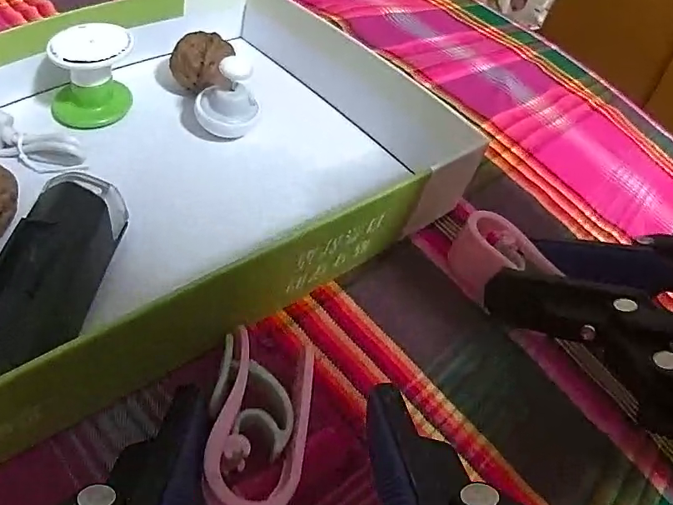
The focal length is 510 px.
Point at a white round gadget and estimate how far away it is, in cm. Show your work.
Location: (226, 113)
Edges: (215, 86), (258, 118)
Apparent size = √((258 − 215)² + (118 − 86)²) = 54 px
Real size ≈ 2.0 cm
Distance from the camera = focal length × real size ÷ apparent size = 510 × 2.0 ÷ 54 = 18.9 cm
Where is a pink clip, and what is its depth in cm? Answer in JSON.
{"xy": [226, 448], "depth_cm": 11.6}
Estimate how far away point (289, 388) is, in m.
0.14
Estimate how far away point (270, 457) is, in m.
0.12
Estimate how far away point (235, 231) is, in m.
0.17
